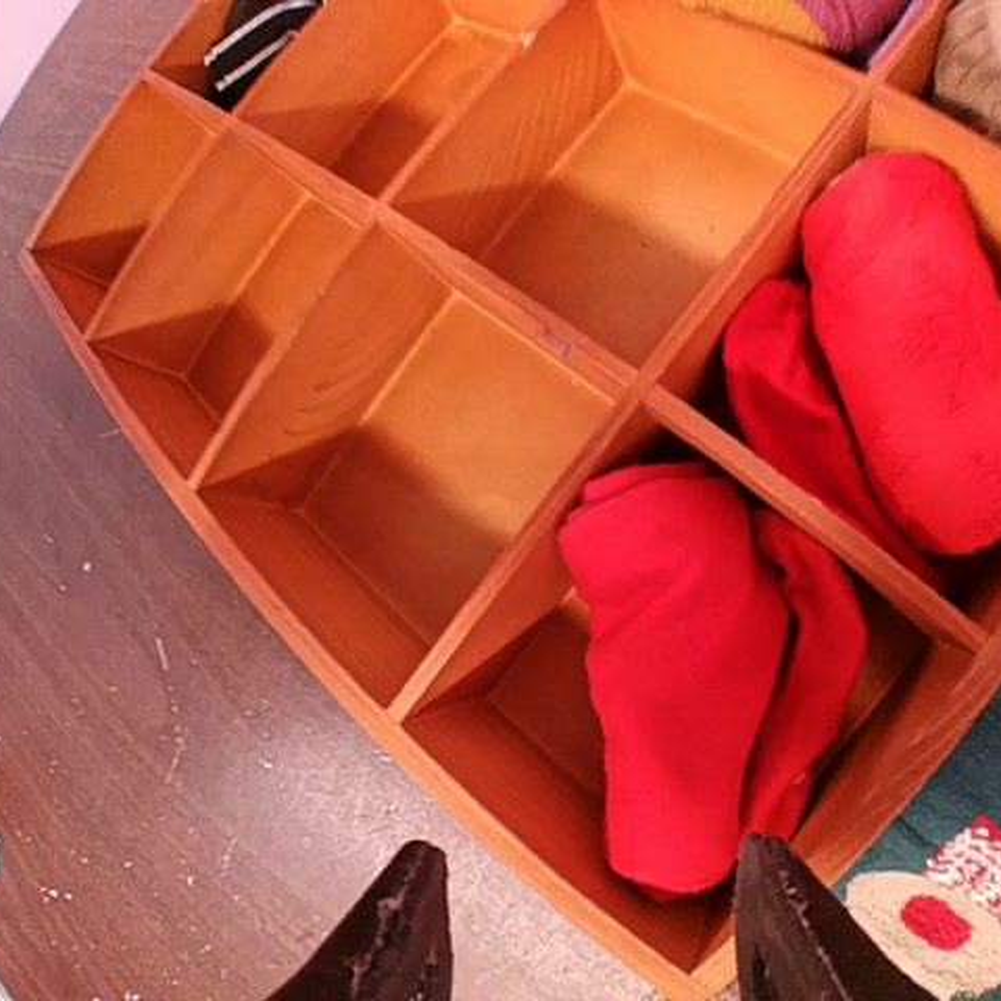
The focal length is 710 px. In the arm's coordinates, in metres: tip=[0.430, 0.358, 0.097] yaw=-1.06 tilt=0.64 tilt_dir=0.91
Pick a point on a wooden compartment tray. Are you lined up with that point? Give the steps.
Wooden compartment tray: pixel (401, 297)
Where the gripper would land if it went straight down: (642, 815)
Gap right in the picture ~ -0.068 m
Gap up in the picture ~ 0.125 m
Picture right, in the arm's axes = (cos(yaw), sin(yaw)) = (cos(-1.06), sin(-1.06)) = (0.489, -0.872)
Picture up, in the arm's axes = (-sin(yaw), cos(yaw)) = (0.872, 0.489)
Move = gap right * picture right + gap up * picture up = -0.068 * (0.489, -0.872) + 0.125 * (0.872, 0.489) = (0.076, 0.120) m
Target = tip + move = (0.430, 0.358) + (0.076, 0.120) = (0.506, 0.478) m
Distance to move = sqrt(0.076**2 + 0.120**2) = 0.142 m
Lined up (within 0.02 m)? 0.142 >= 0.02, so no
